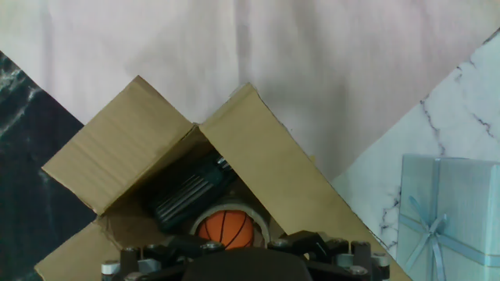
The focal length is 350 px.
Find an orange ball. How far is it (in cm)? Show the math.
Position in the image: (226, 227)
Endpoints: (198, 229), (253, 229)
Span in the image = 253 - 198 = 55 px
Actual span ≈ 5.8 cm
Distance from the camera = focal length * actual span / span in the image = 350 * 5.8 / 55 = 36.9 cm
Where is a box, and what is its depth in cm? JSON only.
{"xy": [139, 136], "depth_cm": 27.4}
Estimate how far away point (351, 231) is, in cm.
26.0
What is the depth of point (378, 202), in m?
0.43
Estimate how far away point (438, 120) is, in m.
0.43
